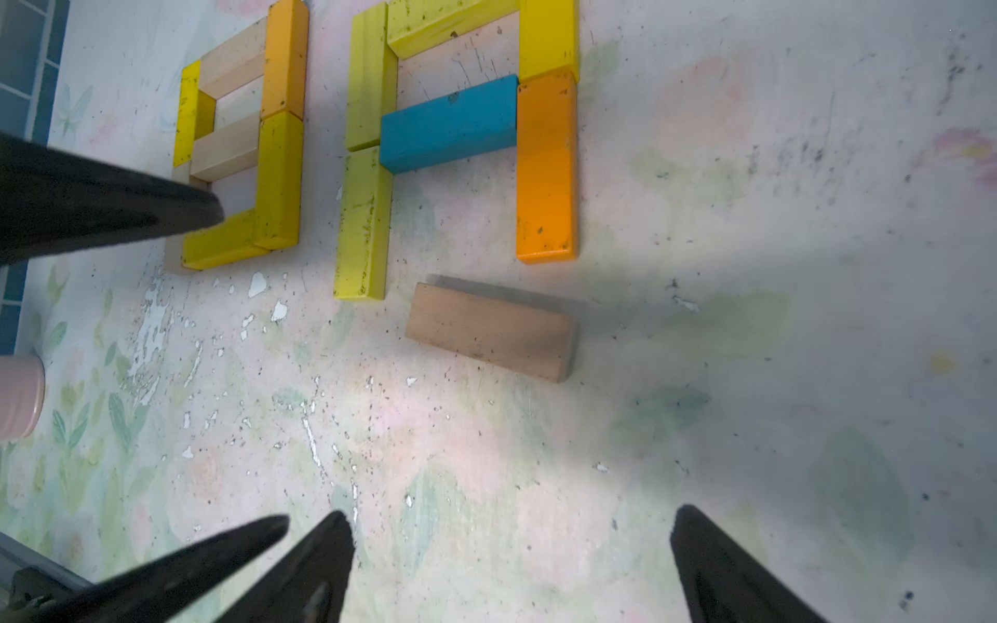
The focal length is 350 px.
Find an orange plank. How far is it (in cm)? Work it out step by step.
Location: (548, 96)
Endpoints: (547, 74), (547, 261)
Apparent span = 261 - 74 = 187 px
True span: about 9.2 cm
Depth = focal length * true span / apparent span = 350 * 9.2 / 187 = 17.2 cm
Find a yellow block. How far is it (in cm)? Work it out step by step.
Location: (365, 217)
Endpoints: (358, 299), (370, 147)
Apparent span = sqrt((370 - 358)^2 + (299 - 147)^2) = 152 px
True span: about 9.1 cm
Depth = focal length * true span / apparent span = 350 * 9.1 / 152 = 21.0 cm
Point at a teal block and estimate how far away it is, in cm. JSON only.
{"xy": [458, 126], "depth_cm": 19.8}
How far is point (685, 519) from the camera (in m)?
0.09
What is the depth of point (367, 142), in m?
0.23
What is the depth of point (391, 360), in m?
0.22
